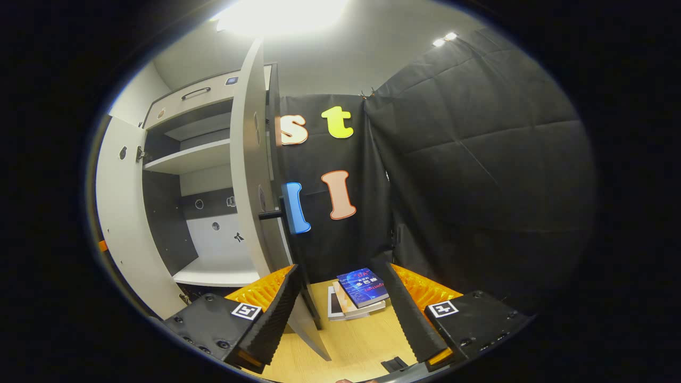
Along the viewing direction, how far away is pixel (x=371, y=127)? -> Approximately 109.7 centimeters.
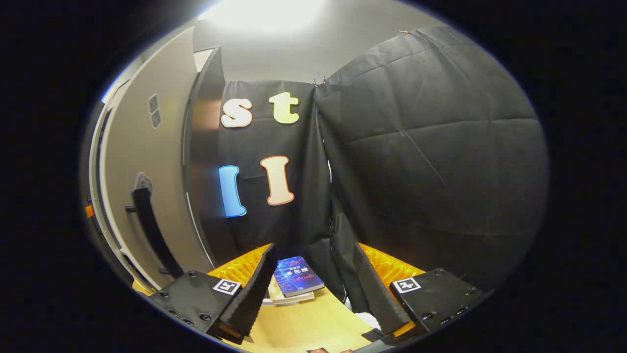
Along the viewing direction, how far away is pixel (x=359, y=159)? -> Approximately 72.6 centimeters.
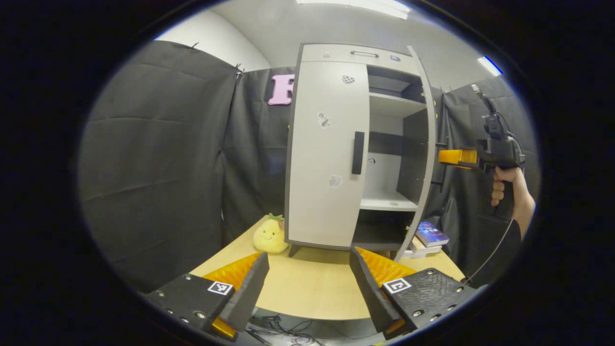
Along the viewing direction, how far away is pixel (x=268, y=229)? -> Approximately 69.2 centimeters.
